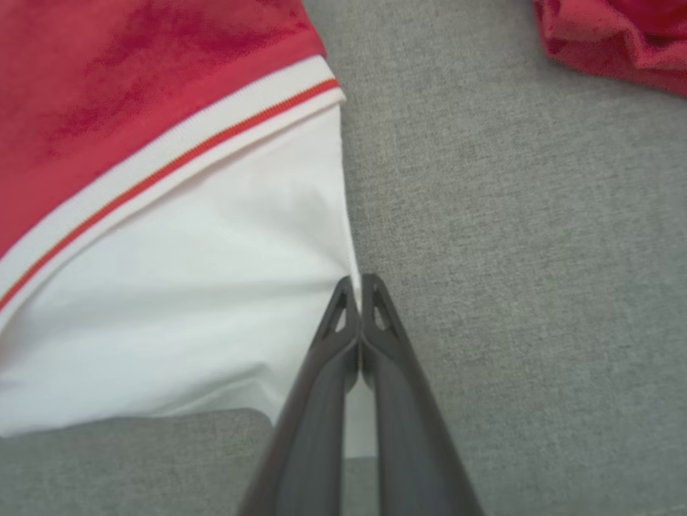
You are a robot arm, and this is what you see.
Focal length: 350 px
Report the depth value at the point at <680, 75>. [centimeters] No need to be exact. In camera coordinates, the point at <680, 75> has a depth of 11 cm.
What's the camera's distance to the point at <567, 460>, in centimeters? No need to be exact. Relative to the camera, the point at <567, 460> sits at a depth of 11 cm.
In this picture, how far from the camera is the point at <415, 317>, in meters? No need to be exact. Measured from the camera, the point at <415, 317> is 0.11 m away.
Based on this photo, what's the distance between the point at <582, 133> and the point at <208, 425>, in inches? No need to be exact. The distance from the point at <582, 133> to the point at <208, 425> is 6 in.
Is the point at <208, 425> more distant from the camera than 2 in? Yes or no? Yes
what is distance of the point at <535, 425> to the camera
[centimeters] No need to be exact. The camera is separated from the point at <535, 425> by 11 cm.
